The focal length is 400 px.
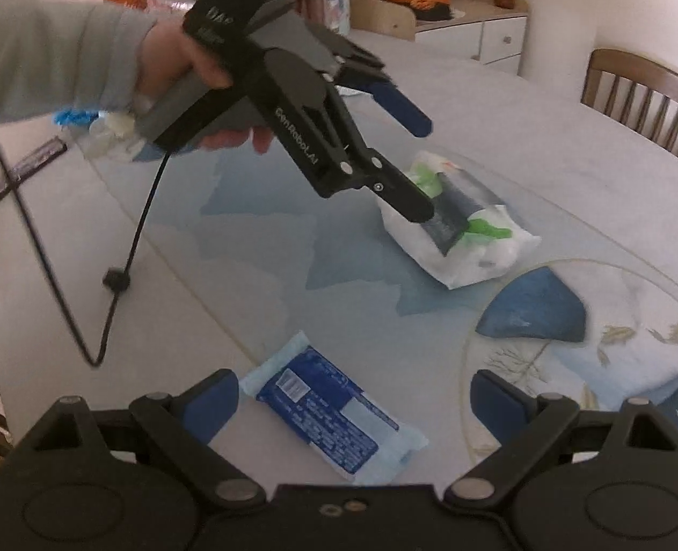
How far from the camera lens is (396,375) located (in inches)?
9.30

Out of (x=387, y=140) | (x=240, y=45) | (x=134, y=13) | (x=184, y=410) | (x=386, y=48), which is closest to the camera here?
(x=184, y=410)

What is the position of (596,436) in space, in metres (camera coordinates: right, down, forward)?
(0.060, 0.038, 0.074)

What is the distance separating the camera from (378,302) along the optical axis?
274 millimetres

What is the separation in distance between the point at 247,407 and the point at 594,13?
1.288 meters

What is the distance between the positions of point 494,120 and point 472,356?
0.346 meters

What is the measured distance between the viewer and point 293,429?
8.09 inches

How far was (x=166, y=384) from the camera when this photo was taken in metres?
0.236

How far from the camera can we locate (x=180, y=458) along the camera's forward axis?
63 mm

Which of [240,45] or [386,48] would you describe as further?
[386,48]

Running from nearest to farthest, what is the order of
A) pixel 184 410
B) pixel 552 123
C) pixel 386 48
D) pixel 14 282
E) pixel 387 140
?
pixel 184 410, pixel 14 282, pixel 387 140, pixel 552 123, pixel 386 48

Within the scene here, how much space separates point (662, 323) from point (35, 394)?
49.5 centimetres

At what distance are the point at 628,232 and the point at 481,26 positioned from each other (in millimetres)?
781

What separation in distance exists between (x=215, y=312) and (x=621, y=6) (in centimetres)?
125.7

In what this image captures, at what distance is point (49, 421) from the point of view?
0.067 meters

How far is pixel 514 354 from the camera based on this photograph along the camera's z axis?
241 millimetres

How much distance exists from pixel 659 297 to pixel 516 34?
1.052 metres

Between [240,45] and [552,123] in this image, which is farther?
[552,123]

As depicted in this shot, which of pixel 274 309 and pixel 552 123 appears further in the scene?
pixel 552 123

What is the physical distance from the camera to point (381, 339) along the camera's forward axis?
0.832ft

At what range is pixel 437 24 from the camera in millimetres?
708

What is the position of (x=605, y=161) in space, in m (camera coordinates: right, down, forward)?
(0.323, -0.141, 0.394)

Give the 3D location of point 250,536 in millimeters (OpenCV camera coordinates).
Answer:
(-13, 36, 46)
